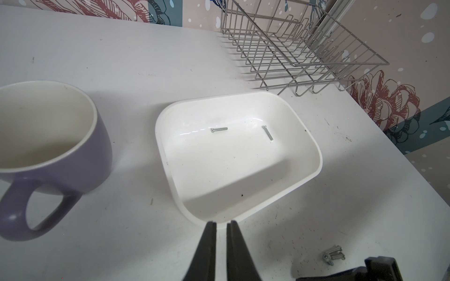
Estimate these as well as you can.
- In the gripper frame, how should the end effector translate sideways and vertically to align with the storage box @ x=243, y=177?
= right 3.6 cm; down 8.9 cm
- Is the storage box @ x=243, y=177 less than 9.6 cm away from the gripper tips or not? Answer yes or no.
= no
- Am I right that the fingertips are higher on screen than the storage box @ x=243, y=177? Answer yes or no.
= no
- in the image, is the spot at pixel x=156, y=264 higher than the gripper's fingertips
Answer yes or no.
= no
